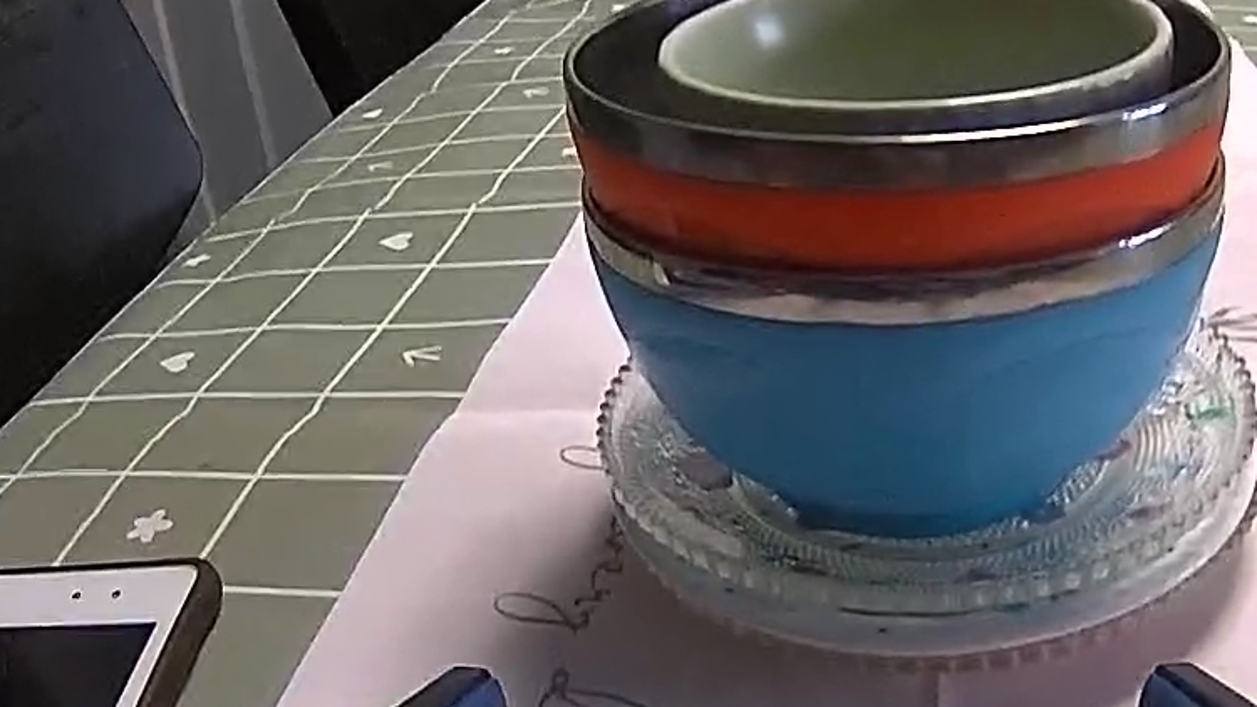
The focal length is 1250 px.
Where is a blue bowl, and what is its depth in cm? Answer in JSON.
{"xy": [875, 414], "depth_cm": 20.8}
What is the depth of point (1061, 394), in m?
0.216
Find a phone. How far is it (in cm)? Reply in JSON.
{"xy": [64, 672], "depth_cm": 25.4}
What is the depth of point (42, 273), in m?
0.532
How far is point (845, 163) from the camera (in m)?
0.186
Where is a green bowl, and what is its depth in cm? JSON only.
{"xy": [902, 44], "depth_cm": 26.6}
